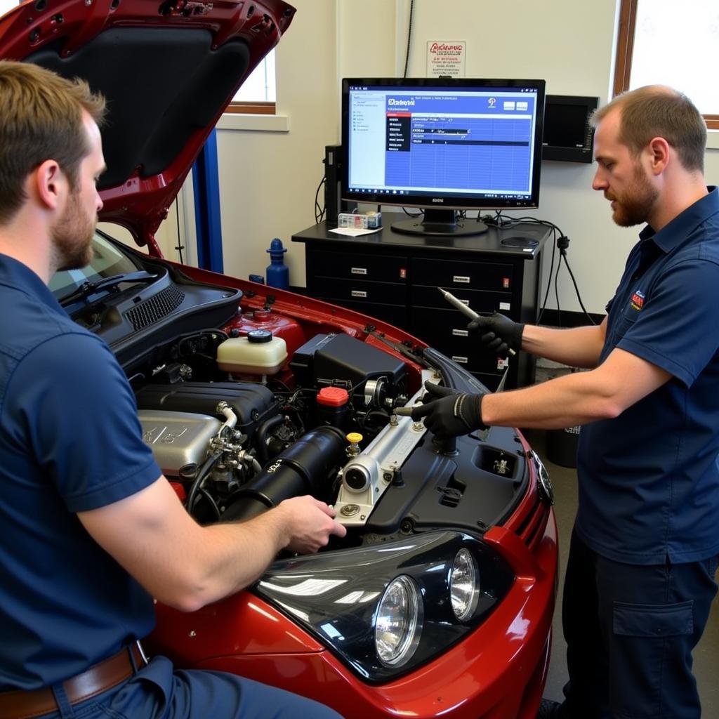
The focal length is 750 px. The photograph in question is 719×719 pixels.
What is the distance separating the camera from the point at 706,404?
1535mm

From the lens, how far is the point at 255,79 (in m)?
4.83

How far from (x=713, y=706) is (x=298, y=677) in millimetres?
1379

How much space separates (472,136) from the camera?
11.4ft

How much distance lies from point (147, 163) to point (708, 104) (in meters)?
2.94

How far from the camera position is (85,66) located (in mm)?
1607

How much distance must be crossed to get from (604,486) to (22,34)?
1.45 meters

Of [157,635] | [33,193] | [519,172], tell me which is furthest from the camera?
[519,172]

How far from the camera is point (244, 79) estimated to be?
2258 mm

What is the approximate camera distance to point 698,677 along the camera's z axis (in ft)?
6.98

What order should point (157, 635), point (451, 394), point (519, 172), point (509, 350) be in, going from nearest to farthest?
point (157, 635)
point (451, 394)
point (509, 350)
point (519, 172)

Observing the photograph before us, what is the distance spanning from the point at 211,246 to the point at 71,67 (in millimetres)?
2599

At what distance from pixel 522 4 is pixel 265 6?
7.45ft

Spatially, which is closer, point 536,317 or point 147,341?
point 147,341

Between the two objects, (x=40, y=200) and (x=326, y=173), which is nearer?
(x=40, y=200)

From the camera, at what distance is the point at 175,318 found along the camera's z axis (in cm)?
199

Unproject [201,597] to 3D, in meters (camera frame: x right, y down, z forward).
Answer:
(-0.23, 0.35, 1.10)

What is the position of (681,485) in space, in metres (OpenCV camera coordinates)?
(0.66, 0.26, 1.55)

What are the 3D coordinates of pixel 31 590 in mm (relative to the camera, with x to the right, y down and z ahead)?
(-441, 311, 1015)

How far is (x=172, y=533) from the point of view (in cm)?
106

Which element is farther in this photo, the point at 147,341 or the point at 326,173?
the point at 326,173

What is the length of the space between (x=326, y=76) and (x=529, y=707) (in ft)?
12.0

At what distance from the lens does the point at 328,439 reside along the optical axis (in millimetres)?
1675
